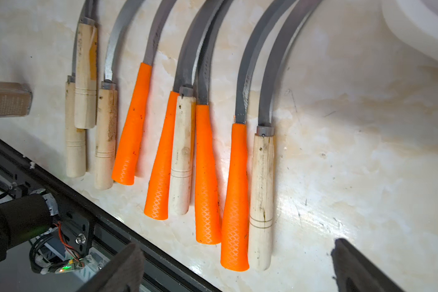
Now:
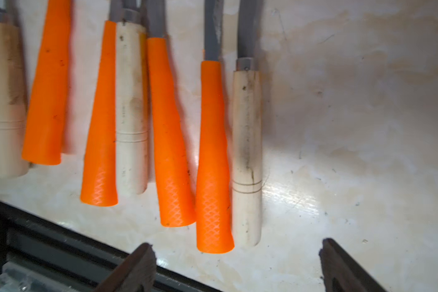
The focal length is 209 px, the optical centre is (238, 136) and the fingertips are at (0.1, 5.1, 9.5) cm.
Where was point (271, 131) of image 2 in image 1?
[283, 180]
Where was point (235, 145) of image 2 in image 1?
[252, 189]
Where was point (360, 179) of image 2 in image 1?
[357, 230]
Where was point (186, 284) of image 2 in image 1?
[211, 290]
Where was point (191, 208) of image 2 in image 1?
[218, 231]
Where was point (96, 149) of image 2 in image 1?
[157, 178]
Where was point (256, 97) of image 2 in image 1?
[270, 156]
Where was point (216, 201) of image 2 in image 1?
[237, 230]
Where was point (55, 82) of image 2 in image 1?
[136, 129]
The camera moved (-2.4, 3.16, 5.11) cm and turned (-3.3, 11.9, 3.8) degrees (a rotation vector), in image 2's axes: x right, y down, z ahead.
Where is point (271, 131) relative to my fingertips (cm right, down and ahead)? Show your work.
In image 1: (283, 180)
Lens distortion: small, but non-square pixels can throw off triangulation
Estimated depth ≈ 17.0 cm
Right of the camera = (x - centre x) * depth / focal length = (271 - 238) * 17.0 / 209 = 2.7 cm
Down from the camera = (y - centre y) * depth / focal length = (131 - 136) * 17.0 / 209 = -0.4 cm
From the fingertips = (right, down, depth) - fingertips = (2.7, -0.4, 17.0) - (0.1, 5.1, 9.5) = (2.6, -5.5, 7.5) cm
Is that point where the fingertips would close? no
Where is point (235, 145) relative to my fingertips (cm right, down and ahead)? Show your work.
In image 1: (252, 189)
Lens distortion: small, but non-square pixels can throw off triangulation
Estimated depth ≈ 16.1 cm
Right of the camera = (x - centre x) * depth / focal length = (235 - 238) * 16.1 / 209 = -0.2 cm
Down from the camera = (y - centre y) * depth / focal length = (145 - 136) * 16.1 / 209 = 0.7 cm
From the fingertips = (right, down, depth) - fingertips = (-0.2, 0.7, 16.1) - (0.1, 5.1, 9.5) = (-0.3, -4.4, 6.6) cm
Is that point where the fingertips would close? no
